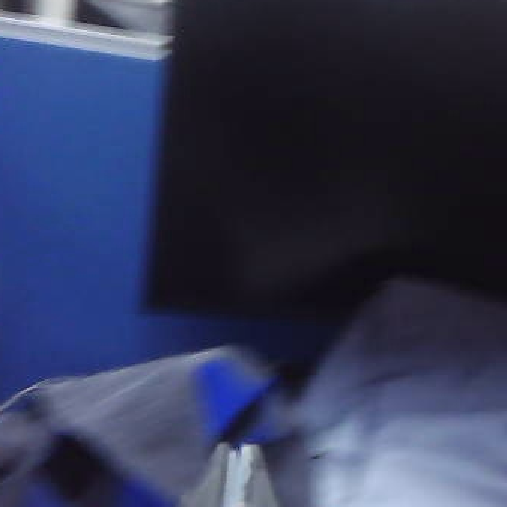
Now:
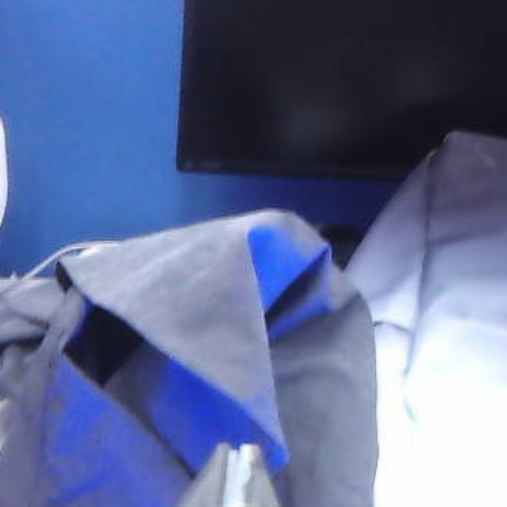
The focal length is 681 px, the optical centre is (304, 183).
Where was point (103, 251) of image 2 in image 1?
[71, 385]
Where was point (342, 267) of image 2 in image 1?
[290, 400]
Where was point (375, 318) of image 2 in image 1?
[316, 450]
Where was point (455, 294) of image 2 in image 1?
[394, 427]
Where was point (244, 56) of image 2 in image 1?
[208, 208]
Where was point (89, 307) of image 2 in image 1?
[55, 435]
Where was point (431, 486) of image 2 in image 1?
out of view
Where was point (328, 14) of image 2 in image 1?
[283, 173]
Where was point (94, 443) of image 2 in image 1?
out of view
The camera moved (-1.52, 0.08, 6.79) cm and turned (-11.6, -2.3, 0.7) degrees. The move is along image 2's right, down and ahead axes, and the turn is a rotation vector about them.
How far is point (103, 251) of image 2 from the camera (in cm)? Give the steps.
In image 1: (71, 385)
Lens distortion: small
With the camera's turn undone = (71, 385) rotated by (11.6, 2.3, -0.7) degrees = (111, 243)
Shift in x = 111 - 103 = 8 px, too small to triangulate
Depth by eye ≈ 34.0 cm
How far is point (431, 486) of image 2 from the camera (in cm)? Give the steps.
In image 1: out of view, so can't triangulate
Depth by eye ≈ 32.8 cm
